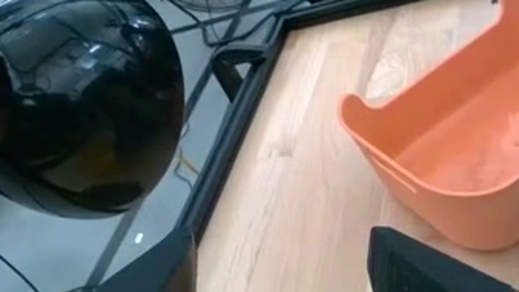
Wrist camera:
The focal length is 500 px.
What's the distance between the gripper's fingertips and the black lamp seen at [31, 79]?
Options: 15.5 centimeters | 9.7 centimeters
15.5 centimeters
